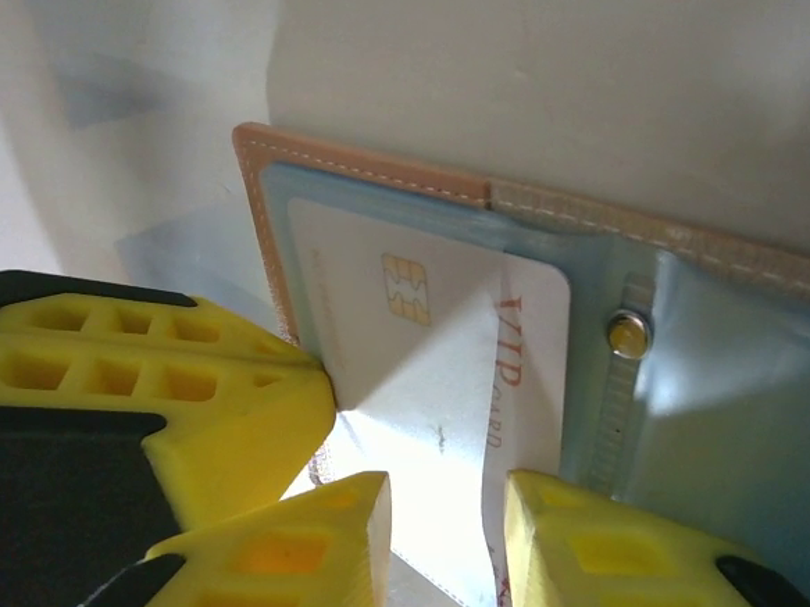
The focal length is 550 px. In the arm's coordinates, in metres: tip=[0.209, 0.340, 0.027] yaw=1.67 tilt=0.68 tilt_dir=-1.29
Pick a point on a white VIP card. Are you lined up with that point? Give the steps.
White VIP card: pixel (439, 334)
Spot straight below the gripper: (479, 467)
Error right in the picture ≈ -0.009 m
Error up in the picture ≈ 0.026 m
Picture right, in the arm's axes = (cos(yaw), sin(yaw)) = (cos(1.67), sin(1.67)) = (-0.099, 0.995)
Picture up, in the arm's axes = (-sin(yaw), cos(yaw)) = (-0.995, -0.099)
Move = error right × picture right + error up × picture up = -0.009 × (-0.099, 0.995) + 0.026 × (-0.995, -0.099) = (-0.025, -0.012) m
Target = tip + move = (0.209, 0.340) + (-0.025, -0.012) = (0.184, 0.328) m
Length of the move = √((-0.025)² + (-0.012)²) = 0.028 m
Lined up (within 0.02 m)? 0.028 ≥ 0.02, so no
